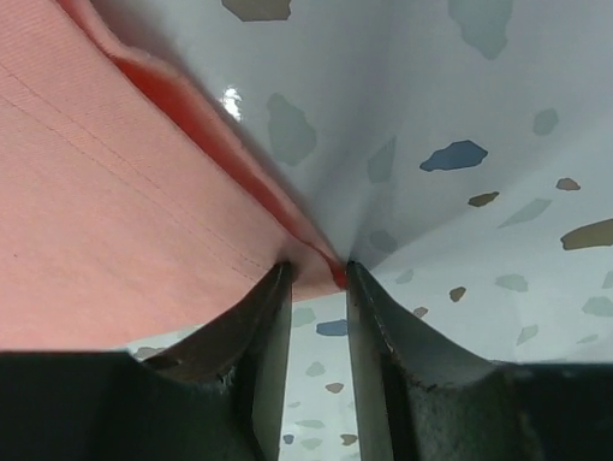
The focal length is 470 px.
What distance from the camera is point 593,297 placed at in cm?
16.1

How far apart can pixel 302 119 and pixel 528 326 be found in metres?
0.124

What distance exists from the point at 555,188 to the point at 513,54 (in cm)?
4.4

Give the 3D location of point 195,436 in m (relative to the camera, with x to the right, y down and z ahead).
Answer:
(-0.013, 0.023, 0.055)

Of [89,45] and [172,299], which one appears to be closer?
[89,45]

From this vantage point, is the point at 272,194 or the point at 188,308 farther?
the point at 188,308

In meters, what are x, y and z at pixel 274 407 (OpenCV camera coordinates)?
(-0.007, 0.041, 0.112)

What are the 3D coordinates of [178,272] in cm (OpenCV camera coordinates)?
(-4.1, 1.3, 15.2)

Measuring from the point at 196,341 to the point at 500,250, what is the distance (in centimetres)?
9.8

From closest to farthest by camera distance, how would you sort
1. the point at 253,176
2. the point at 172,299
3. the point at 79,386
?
the point at 79,386 < the point at 253,176 < the point at 172,299

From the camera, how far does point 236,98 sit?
0.105 m

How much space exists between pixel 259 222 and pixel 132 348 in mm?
96

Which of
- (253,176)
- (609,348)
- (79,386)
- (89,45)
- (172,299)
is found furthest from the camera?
(609,348)

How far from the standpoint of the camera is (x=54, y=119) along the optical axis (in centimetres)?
10.9

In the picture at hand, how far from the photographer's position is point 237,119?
4.32 inches

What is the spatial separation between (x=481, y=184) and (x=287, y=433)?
20.0 centimetres

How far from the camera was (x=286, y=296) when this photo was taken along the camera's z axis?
0.135 metres

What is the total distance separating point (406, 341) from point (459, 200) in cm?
5.6

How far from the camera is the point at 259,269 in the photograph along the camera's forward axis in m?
0.150

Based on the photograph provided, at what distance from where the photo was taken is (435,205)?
129 mm

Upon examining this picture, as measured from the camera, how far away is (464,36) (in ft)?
0.304

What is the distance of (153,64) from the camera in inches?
3.90

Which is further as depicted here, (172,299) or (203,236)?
(172,299)
